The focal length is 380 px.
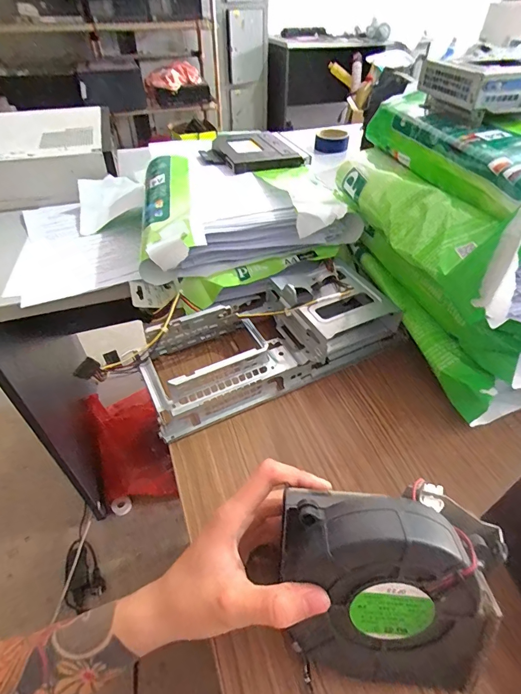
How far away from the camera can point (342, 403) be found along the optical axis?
42.7 centimetres

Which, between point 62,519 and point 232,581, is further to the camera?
point 62,519

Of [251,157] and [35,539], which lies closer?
[251,157]

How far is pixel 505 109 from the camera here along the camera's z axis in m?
0.392

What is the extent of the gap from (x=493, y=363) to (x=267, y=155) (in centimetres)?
42.9

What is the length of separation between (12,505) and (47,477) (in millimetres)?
119

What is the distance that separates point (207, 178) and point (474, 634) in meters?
0.620

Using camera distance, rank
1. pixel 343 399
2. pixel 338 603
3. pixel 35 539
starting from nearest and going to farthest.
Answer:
pixel 338 603
pixel 343 399
pixel 35 539

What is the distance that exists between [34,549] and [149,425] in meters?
0.452

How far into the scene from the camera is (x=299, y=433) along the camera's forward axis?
0.396 m

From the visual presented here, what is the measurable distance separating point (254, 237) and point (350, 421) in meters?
0.256

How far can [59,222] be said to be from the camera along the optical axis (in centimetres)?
74.1

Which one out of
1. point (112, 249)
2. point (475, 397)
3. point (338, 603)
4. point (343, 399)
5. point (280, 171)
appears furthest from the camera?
point (112, 249)

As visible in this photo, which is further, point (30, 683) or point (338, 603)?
point (30, 683)

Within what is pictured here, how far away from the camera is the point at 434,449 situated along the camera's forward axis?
1.254 ft

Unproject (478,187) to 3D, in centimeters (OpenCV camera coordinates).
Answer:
(19.9, -14.7, 35.2)

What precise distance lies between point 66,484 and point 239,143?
3.522ft

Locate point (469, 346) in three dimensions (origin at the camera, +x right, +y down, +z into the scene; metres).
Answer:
(0.213, -0.001, 0.393)

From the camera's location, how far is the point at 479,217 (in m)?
0.336

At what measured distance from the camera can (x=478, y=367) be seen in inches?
15.32

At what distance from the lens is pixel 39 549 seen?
1.067m

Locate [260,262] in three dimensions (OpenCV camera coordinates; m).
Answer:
(0.000, -0.112, 0.512)

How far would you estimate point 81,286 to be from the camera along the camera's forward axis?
567 millimetres
